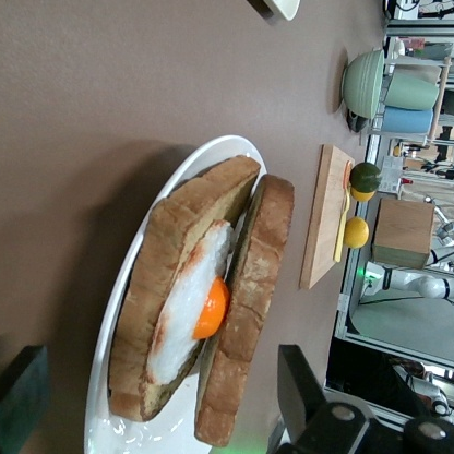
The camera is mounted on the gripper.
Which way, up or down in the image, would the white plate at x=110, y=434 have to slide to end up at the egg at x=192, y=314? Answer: up
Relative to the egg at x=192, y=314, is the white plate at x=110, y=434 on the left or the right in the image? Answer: left
